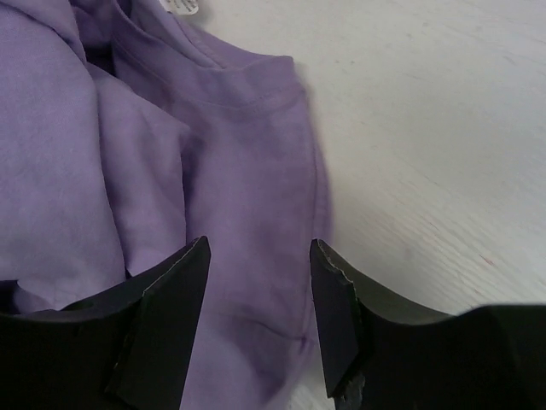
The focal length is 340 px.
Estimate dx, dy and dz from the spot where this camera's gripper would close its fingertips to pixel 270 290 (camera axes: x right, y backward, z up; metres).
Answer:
(0.005, -0.025, -0.025)

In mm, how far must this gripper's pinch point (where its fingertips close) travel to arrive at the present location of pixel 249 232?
34

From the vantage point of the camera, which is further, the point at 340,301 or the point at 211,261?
the point at 211,261

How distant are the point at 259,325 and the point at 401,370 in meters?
0.124

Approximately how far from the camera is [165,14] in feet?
0.644

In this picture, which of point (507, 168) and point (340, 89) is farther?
point (340, 89)

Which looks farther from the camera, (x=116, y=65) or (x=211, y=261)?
(x=116, y=65)

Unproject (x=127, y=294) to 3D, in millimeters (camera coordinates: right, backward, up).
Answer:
(-37, -84, -21)

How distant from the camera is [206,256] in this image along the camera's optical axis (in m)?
0.145

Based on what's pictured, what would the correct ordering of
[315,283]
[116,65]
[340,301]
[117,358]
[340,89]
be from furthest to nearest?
[116,65] → [340,89] → [315,283] → [340,301] → [117,358]

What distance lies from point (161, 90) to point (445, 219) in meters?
0.176

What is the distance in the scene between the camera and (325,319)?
4.45 inches

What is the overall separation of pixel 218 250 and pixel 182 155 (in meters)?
0.058

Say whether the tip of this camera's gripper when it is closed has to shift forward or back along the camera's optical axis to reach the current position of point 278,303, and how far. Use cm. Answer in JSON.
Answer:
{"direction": "forward", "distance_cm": 2.2}

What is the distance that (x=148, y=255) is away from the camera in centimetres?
16.0

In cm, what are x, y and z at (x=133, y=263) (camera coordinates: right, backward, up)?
(-6.7, -15.9, -2.5)

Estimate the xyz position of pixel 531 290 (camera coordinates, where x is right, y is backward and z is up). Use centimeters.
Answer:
(10.8, -13.8, -3.4)

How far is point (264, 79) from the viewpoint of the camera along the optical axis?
0.185m

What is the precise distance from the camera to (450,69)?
164mm

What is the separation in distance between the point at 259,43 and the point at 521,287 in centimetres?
19.0

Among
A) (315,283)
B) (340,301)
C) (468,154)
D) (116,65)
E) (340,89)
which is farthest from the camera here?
(116,65)

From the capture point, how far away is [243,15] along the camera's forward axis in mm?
215

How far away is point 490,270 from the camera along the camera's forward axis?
5.69 inches

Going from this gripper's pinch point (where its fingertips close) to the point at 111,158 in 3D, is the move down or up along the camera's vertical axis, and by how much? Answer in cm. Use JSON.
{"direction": "up", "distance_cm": 4.1}

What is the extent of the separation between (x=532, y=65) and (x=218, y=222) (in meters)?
0.171

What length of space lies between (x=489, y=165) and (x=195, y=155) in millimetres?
151

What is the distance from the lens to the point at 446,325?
4.3 cm
